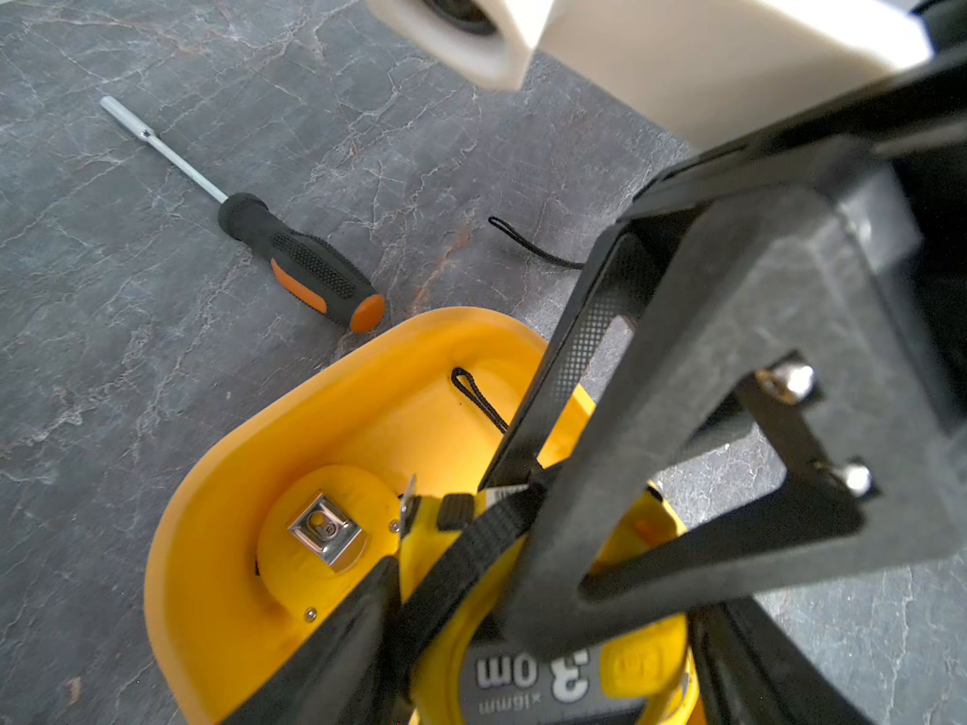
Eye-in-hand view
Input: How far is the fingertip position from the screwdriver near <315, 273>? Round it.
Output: The gap from the gripper tips to the screwdriver near <315, 273> is around 18 cm.
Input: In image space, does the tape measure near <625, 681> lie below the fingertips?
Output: Yes.
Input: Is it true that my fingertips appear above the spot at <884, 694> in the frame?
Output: Yes.
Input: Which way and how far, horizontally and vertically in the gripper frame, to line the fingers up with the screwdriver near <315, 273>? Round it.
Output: To line the gripper up with the screwdriver near <315, 273> in its own frame, it should move 11 cm to the left and 3 cm up.
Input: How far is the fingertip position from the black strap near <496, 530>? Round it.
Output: The gap from the gripper tips to the black strap near <496, 530> is around 3 cm.
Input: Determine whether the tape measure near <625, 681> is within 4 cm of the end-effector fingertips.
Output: Yes
